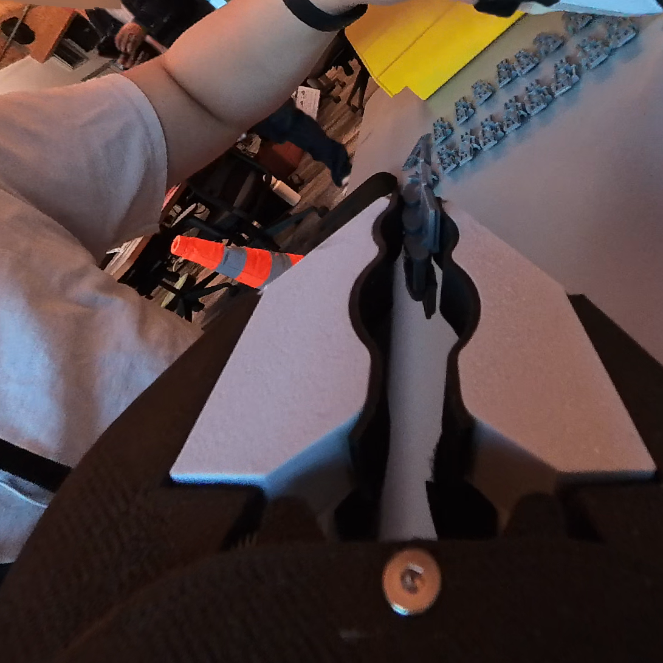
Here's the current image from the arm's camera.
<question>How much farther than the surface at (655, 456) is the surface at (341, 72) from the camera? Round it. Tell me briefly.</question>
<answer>About 449 centimeters.</answer>
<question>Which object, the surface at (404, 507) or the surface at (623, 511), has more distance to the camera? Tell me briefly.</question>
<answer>The surface at (404, 507) is more distant.</answer>
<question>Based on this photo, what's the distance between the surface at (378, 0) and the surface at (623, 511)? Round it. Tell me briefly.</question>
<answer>Somewhere around 32 centimeters.</answer>
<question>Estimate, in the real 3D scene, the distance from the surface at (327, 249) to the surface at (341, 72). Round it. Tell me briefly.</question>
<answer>My estimate is 514 centimeters.</answer>
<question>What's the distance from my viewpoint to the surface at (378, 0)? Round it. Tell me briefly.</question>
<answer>The camera is 28 centimeters from the surface at (378, 0).</answer>
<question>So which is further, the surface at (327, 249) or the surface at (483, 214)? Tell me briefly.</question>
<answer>My answer is the surface at (483, 214).</answer>
